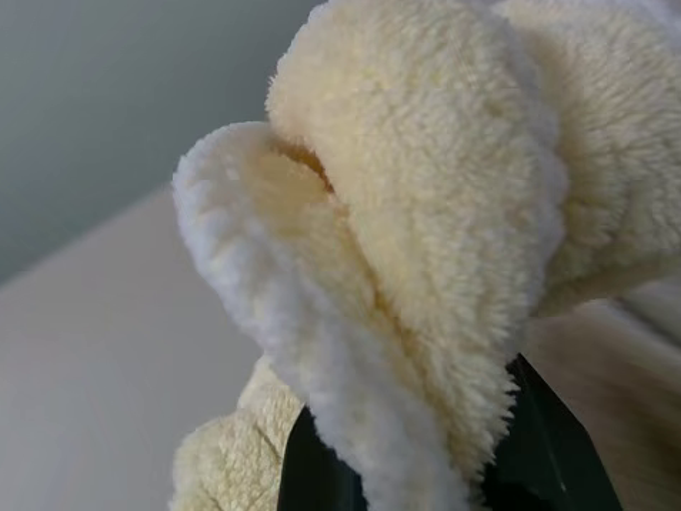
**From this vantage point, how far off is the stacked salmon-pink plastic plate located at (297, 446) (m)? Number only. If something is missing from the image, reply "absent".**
absent

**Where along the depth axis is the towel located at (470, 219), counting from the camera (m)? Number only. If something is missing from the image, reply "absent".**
0.061

